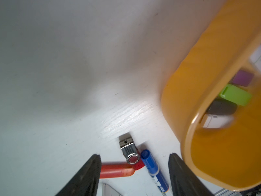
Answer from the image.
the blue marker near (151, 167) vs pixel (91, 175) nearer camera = pixel (91, 175)
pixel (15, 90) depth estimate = 10 centimeters
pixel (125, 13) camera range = 9 centimeters
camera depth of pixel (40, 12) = 8 centimeters
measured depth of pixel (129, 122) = 13 centimeters
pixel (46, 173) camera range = 14 centimeters
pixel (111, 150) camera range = 15 centimeters
